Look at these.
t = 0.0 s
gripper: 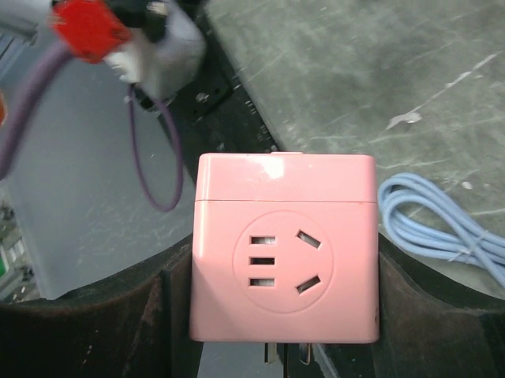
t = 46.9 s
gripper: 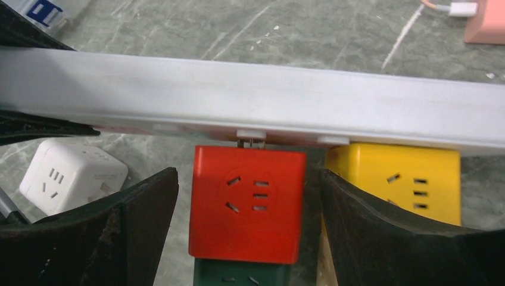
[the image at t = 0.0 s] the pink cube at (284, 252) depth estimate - 10.6 cm.
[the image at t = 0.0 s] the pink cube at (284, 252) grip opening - 5.8 cm.
